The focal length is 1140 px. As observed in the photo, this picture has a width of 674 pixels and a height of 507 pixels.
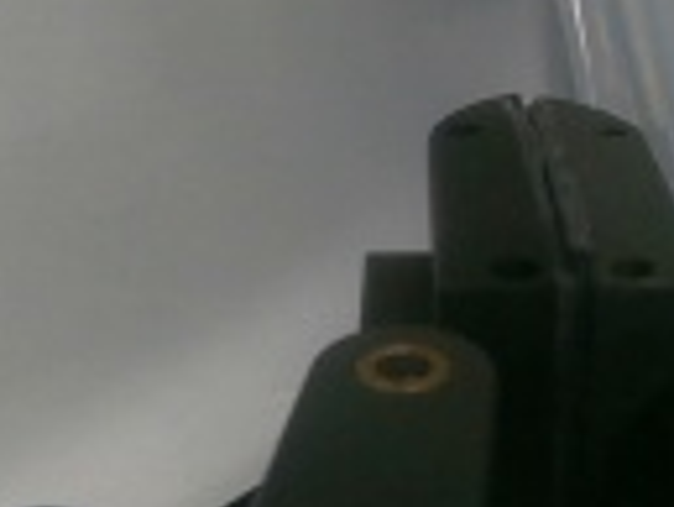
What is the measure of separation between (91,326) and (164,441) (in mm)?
17

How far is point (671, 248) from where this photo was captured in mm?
90

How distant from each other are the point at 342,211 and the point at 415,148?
14mm

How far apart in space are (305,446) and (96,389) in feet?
0.27

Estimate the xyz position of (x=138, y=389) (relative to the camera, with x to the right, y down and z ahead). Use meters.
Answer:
(-0.025, 0.017, 0.148)

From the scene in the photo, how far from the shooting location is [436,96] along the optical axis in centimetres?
15.8

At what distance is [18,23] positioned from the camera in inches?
6.16

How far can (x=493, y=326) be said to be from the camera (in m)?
0.09

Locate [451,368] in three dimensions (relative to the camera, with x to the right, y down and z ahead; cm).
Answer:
(0.8, 0.8, 8.0)

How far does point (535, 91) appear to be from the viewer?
6.27 inches

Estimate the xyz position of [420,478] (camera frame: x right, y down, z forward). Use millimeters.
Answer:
(5, 14, 69)

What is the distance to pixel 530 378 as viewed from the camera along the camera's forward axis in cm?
8.6

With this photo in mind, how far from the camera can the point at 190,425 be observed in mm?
147

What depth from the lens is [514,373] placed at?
0.283 feet

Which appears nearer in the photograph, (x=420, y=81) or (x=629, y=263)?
(x=629, y=263)

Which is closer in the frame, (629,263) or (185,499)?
(629,263)

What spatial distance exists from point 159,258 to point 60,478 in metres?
0.03

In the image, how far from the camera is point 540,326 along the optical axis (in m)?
0.09

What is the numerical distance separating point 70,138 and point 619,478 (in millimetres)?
94

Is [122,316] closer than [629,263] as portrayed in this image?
No
